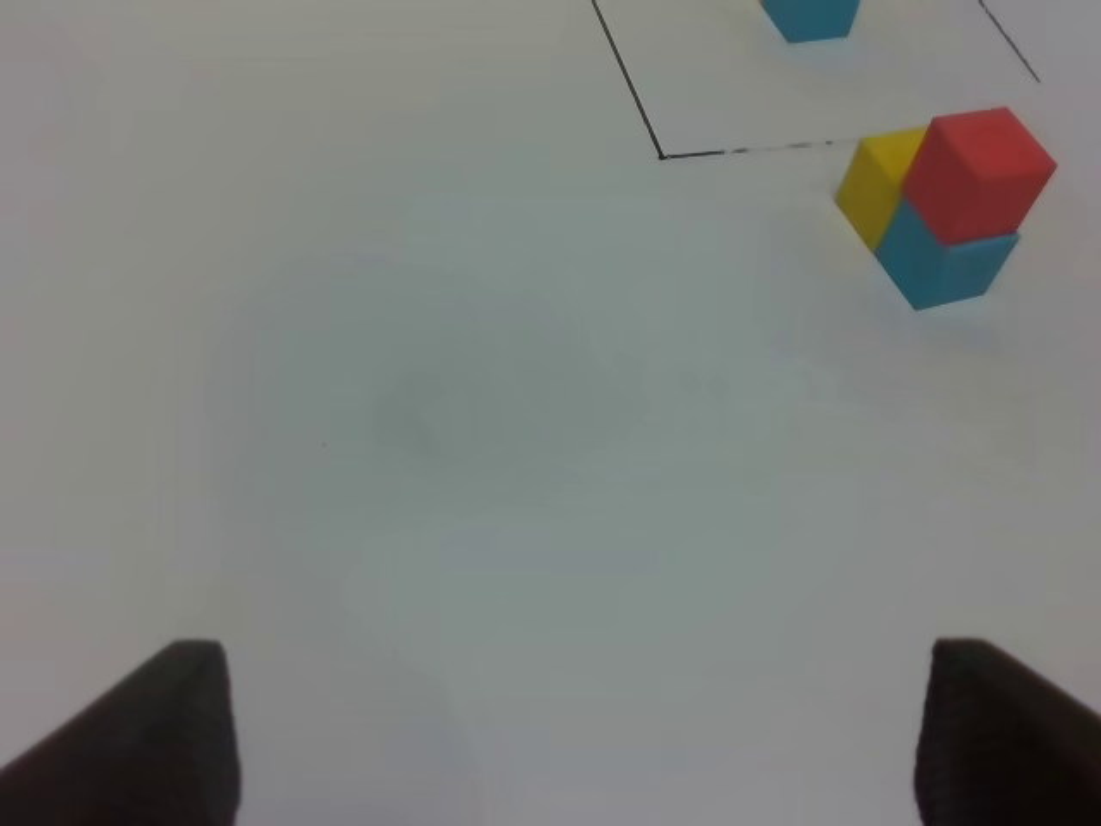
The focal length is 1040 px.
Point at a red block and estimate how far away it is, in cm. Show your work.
Location: (981, 171)
Opposite edges: (923, 144), (1028, 209)
Span in pixels = sqrt((1028 - 923)^2 + (209 - 144)^2) = 123 px
Real span: about 5.2 cm
Depth = focal length * real span / span in pixels = 1040 * 5.2 / 123 = 44.0 cm
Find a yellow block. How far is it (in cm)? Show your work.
Location: (869, 197)
Opposite edges: (855, 229), (897, 133)
Span in pixels = sqrt((897 - 855)^2 + (229 - 133)^2) = 105 px
Real span: about 4.8 cm
Depth = focal length * real span / span in pixels = 1040 * 4.8 / 105 = 47.5 cm
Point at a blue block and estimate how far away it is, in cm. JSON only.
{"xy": [934, 274], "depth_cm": 47.3}
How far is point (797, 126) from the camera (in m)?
0.560
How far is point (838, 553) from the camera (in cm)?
40.5
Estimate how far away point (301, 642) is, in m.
0.369
